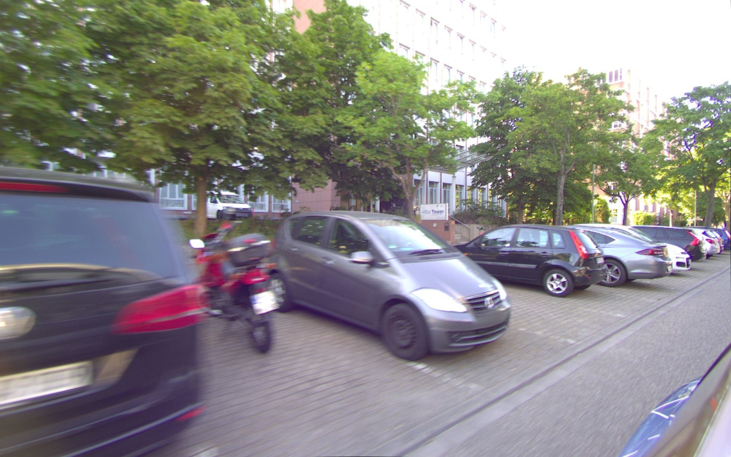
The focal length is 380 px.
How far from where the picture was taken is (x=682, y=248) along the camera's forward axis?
11666mm

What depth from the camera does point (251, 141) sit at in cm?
1163

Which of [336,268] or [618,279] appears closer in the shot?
[336,268]

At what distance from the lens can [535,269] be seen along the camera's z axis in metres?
8.22

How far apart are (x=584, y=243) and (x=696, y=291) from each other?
3767 mm

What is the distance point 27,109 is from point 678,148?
1533 inches

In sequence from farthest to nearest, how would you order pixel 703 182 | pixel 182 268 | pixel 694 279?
pixel 703 182 → pixel 694 279 → pixel 182 268

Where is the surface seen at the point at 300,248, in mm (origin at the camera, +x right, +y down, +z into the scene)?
(-891, 350, 5587)

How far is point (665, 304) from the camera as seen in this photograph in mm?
7298

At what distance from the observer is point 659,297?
7.92 metres

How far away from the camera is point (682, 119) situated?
30.2m

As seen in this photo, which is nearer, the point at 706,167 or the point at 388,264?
the point at 388,264

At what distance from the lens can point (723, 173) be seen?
29.2 m

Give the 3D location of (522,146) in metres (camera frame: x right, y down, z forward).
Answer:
(10.58, -4.89, 24.67)

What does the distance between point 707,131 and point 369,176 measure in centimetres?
2417

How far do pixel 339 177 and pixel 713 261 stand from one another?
16555 millimetres

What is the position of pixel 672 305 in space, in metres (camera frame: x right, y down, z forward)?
(6.00, 1.51, 7.27)

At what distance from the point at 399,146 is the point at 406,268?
9562 mm

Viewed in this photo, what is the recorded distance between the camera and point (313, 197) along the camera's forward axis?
1053 inches

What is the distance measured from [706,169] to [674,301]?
2448 centimetres

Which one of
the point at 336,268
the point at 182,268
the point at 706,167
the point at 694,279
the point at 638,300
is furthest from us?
the point at 706,167

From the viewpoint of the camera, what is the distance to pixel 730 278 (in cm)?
1124

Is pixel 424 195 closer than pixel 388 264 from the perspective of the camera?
No
